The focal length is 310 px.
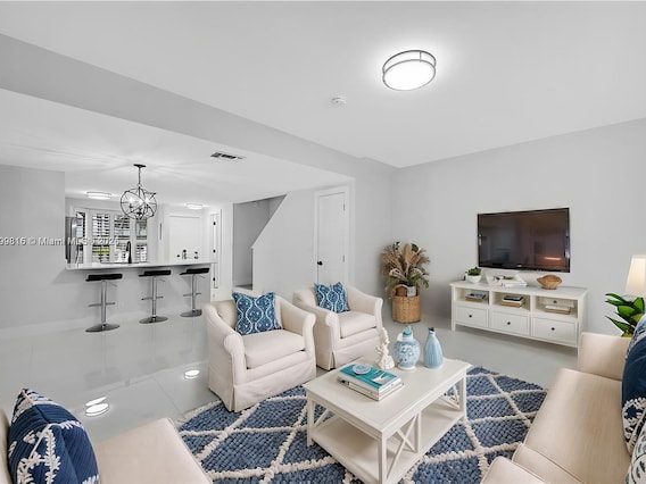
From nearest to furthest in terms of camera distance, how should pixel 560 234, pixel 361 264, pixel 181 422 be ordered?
pixel 181 422 < pixel 560 234 < pixel 361 264

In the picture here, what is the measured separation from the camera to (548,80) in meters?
2.33

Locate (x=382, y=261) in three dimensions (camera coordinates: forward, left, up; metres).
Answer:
(5.05, -1.00, -0.33)

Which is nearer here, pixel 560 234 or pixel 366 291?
pixel 560 234

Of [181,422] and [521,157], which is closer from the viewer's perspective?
[181,422]

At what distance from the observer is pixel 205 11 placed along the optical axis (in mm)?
1751

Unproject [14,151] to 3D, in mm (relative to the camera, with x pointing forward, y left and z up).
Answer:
(3462, 3297, 969)

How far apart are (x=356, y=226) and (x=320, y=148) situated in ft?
4.22

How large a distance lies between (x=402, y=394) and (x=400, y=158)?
3627 millimetres

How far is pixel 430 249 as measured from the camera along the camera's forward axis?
4.81 meters

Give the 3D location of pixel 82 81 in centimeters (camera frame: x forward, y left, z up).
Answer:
(229, 172, 115)

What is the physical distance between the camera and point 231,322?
287 cm

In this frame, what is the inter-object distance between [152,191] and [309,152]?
3.40 m

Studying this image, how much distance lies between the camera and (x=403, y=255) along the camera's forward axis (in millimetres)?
4792

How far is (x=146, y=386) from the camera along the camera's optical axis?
2788 millimetres

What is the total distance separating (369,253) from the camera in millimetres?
4824

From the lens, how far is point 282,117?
313cm

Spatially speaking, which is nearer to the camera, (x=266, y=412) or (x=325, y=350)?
(x=266, y=412)

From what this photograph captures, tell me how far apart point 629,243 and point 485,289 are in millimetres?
1535

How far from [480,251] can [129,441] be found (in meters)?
4.31

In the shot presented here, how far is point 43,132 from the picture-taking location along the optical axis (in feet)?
9.18

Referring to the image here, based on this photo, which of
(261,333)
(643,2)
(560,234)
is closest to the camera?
(643,2)

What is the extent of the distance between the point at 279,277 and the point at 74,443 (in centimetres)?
527
